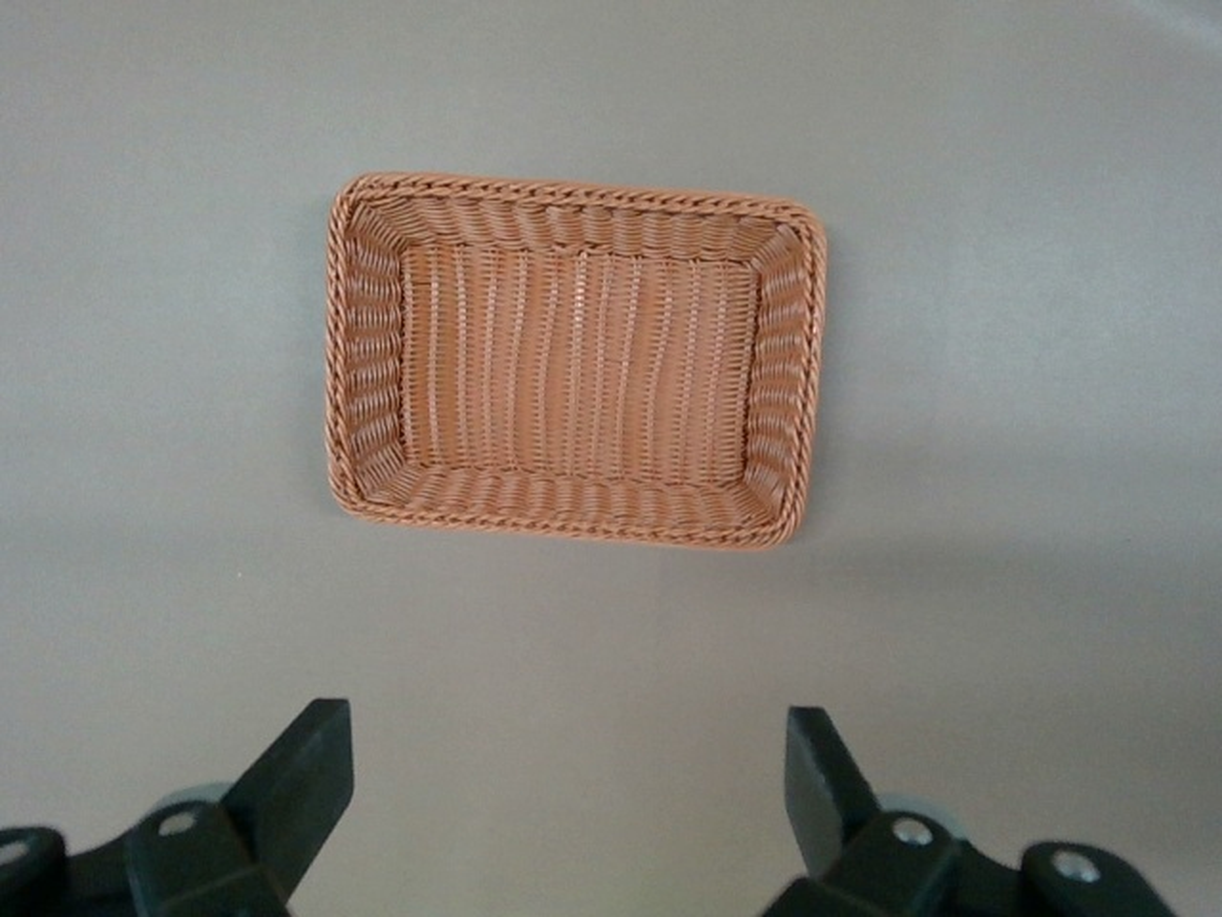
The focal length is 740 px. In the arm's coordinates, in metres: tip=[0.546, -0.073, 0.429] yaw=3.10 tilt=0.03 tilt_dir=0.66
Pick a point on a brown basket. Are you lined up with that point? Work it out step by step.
Brown basket: at (583, 362)
Where the gripper would land: (615, 490)
Gap right in the picture ≈ -0.023 m
Gap up in the picture ≈ 0.099 m
Picture right, in the arm's axes = (cos(yaw), sin(yaw)) = (cos(3.10), sin(3.10)) = (-0.999, 0.042)
Picture up, in the arm's axes = (-sin(yaw), cos(yaw)) = (-0.042, -0.999)
Move = gap right × picture right + gap up × picture up = -0.023 × (-0.999, 0.042) + 0.099 × (-0.042, -0.999) = (0.019, -0.100) m
Goal = tip + move = (0.546, -0.073) + (0.019, -0.100) = (0.565, -0.173) m
Length of the move = √(0.019² + (-0.100)²) = 0.102 m
Lined up (within 0.02 m)? 0.102 ≥ 0.02, so no
